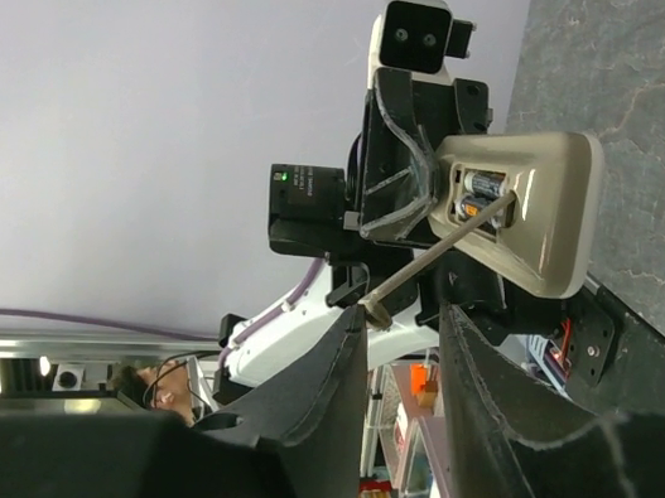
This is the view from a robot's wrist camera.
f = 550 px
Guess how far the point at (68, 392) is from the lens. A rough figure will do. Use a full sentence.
From the viewpoint of this photo, the point at (68, 392) is 74 centimetres away.
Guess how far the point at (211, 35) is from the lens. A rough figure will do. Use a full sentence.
From the viewpoint of this photo, the point at (211, 35) is 71 centimetres away.
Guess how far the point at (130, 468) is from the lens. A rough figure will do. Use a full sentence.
From the viewpoint of this photo, the point at (130, 468) is 3 centimetres away.
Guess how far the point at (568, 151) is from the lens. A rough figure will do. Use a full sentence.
From the viewpoint of this photo, the point at (568, 151) is 14 centimetres away.
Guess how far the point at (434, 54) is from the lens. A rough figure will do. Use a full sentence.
From the viewpoint of this photo, the point at (434, 54) is 34 centimetres away.
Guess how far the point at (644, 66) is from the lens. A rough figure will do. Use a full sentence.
From the viewpoint of this photo, the point at (644, 66) is 43 centimetres away.
